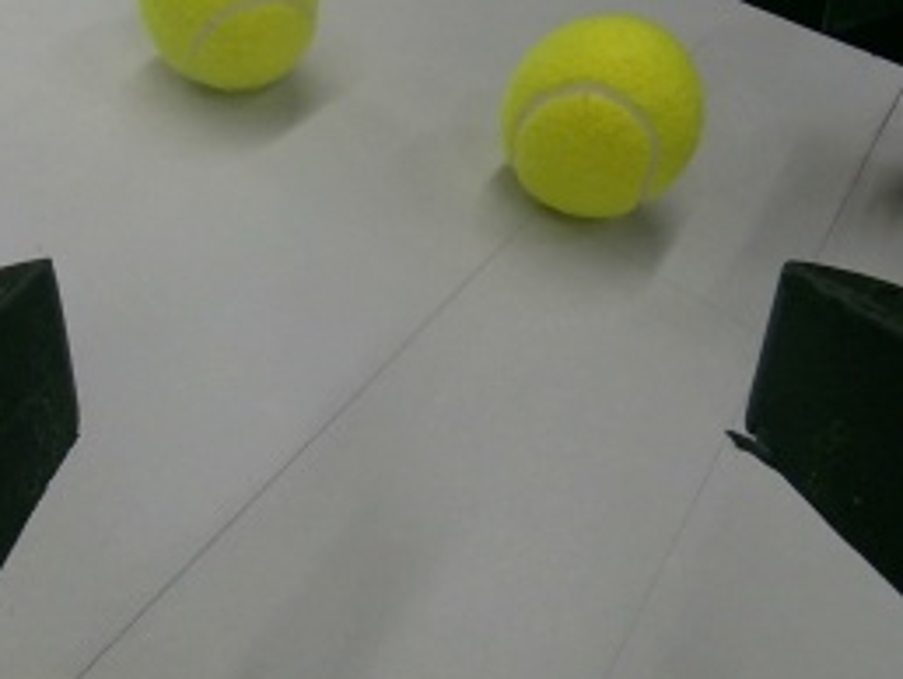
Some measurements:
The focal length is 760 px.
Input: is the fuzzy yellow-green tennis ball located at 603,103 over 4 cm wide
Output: yep
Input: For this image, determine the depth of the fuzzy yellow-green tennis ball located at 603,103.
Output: 23.3 cm, roughly.
